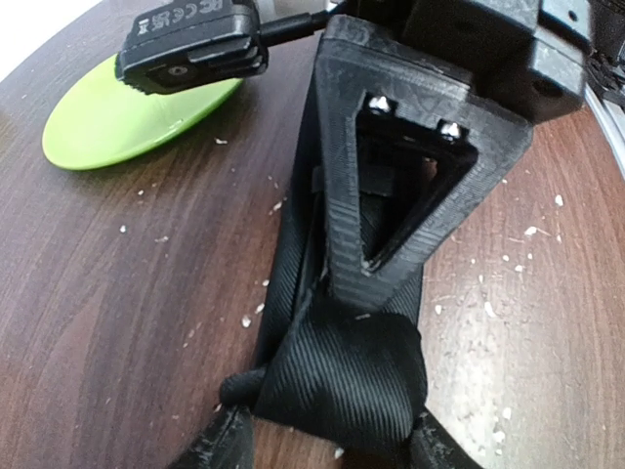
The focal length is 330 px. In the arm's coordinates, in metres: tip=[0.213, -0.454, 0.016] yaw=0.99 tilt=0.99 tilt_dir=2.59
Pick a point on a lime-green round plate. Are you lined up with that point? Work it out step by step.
Lime-green round plate: at (104, 122)
Going straight down, the gripper lands at: (324, 414)
Error right in the image ~ -0.146 m
Error up in the image ~ 0.157 m
Image right, in the arm's axes = (cos(yaw), sin(yaw)) = (cos(0.99), sin(0.99)) = (0.549, 0.836)
Image up, in the arm's axes = (-sin(yaw), cos(yaw)) = (-0.836, 0.549)
Move = error right * image right + error up * image up = -0.146 * (0.549, 0.836) + 0.157 * (-0.836, 0.549) = (-0.211, -0.036) m
Goal = tip + move = (0.213, -0.454) + (-0.211, -0.036) = (0.002, -0.490) m
Distance to move = sqrt((-0.211)**2 + (-0.036)**2) = 0.214 m
Lined up (within 0.02 m)? 0.214 >= 0.02, so no
